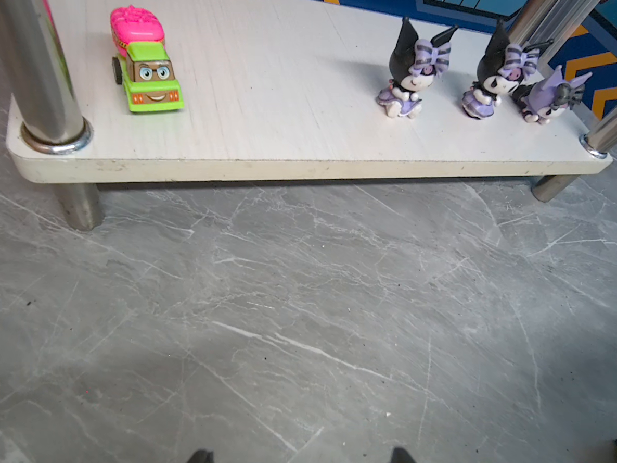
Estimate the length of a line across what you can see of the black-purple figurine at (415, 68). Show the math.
Actual size ≈ 3.6 cm
Edge pixels: (389, 60), (437, 76)
Apparent size = √((437 - 389)² + (76 - 60)²) = 51 px
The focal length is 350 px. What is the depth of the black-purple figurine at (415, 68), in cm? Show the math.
Distance from the camera = focal length × actual size / apparent size = 350 × 3.6 / 51 = 24.7 cm
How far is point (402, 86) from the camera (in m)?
0.258
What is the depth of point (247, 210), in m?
0.273
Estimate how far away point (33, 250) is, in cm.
21.1
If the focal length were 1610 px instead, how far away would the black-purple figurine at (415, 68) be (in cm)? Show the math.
Distance from the camera = focal length × actual size / apparent size = 1610 × 3.6 / 51 = 113.6 cm
